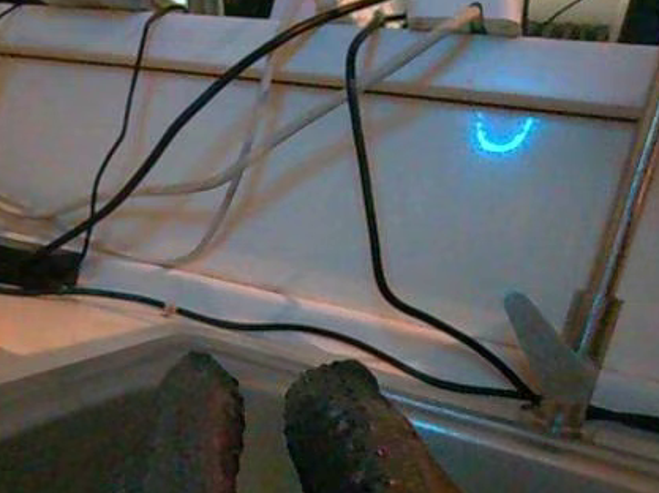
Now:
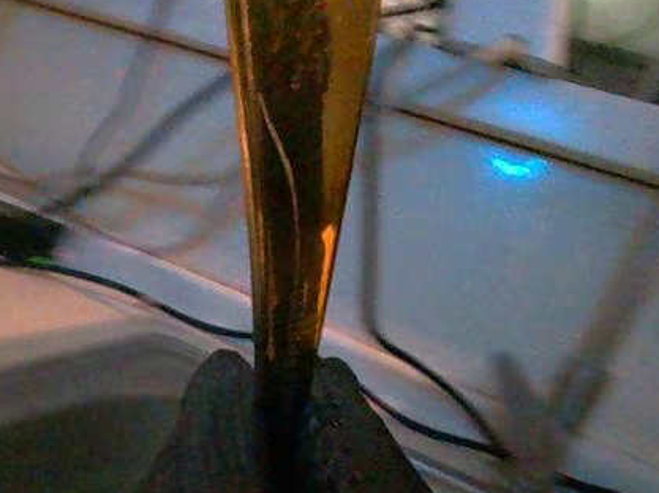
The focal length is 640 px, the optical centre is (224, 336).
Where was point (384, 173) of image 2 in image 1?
[375, 151]
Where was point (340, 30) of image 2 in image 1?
moved
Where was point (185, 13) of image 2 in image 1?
[169, 39]
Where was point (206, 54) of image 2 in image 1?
[194, 74]
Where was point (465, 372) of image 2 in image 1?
[484, 323]
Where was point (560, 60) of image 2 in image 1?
[518, 18]
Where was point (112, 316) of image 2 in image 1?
[137, 325]
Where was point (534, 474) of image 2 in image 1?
[568, 410]
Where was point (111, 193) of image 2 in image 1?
[122, 216]
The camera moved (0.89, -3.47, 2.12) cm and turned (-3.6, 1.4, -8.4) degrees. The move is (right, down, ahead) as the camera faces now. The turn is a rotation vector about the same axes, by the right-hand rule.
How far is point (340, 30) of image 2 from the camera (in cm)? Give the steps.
In image 1: it moved, so can't triangulate
Estimated depth ≈ 6.4 cm
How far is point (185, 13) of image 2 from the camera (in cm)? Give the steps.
In image 1: (169, 39)
Lens distortion: small
Without the rotation = (169, 39) rotated by (3.6, -1.4, 8.4) degrees = (200, -18)
Parallax in y = -18 - 13 = -31 px
Pixels from centre = -18 - 336 = -354 px
Depth = (focal length · move down - pixels from centre · move ahead) / parallax = (640 · (-3.47) - (-354) · 2.12) / (-31) = (-2220.8 - (-750.48)) / (-31) = -1470.32 / (-31) = 47.4 cm
